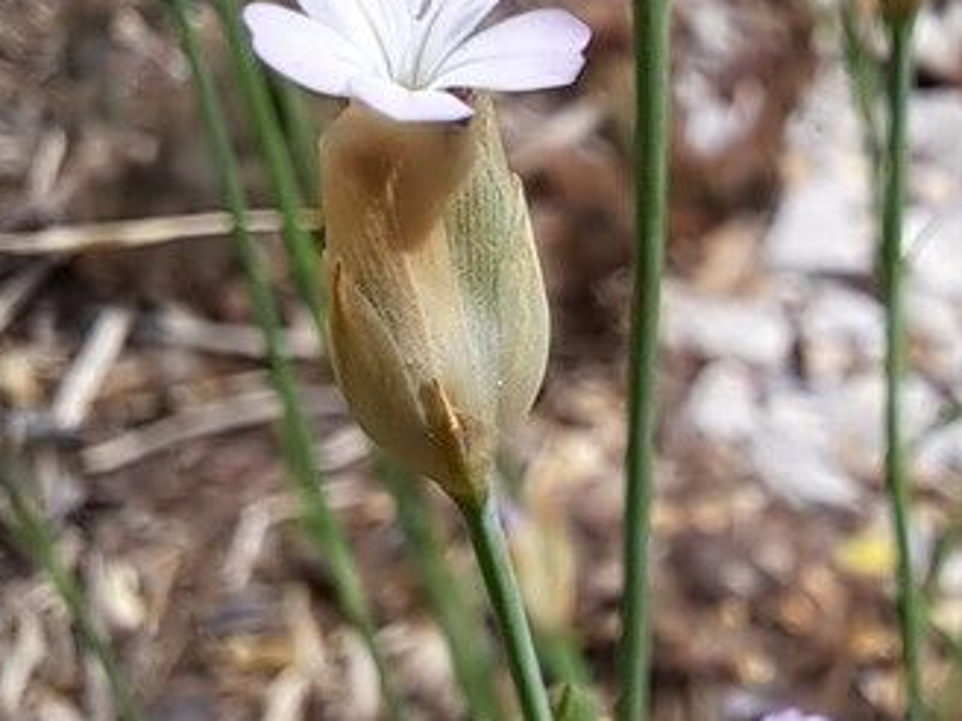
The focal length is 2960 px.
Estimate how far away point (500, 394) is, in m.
0.102
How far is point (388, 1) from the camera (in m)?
0.099
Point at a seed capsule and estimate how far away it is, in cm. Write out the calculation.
Pixel: (432, 291)
Edge pixels: (406, 127), (464, 502)
Span in pixels = sqrt((464 - 406)**2 + (502 - 127)**2) = 379 px
True span ~ 1.3 cm
Depth = focal length * true span / span in pixels = 2960 * 1.3 / 379 = 10.2 cm
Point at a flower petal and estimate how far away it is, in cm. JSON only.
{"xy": [520, 54], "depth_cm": 9.4}
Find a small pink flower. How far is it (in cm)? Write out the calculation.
Pixel: (412, 19)
Edge pixels: (244, 7), (590, 36)
Span in pixels = sqrt((590 - 244)**2 + (36 - 7)**2) = 347 px
True span ~ 1.1 cm
Depth = focal length * true span / span in pixels = 2960 * 1.1 / 347 = 9.4 cm
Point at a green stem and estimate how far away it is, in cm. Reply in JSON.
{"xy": [916, 660], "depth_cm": 14.9}
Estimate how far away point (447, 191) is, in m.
0.097
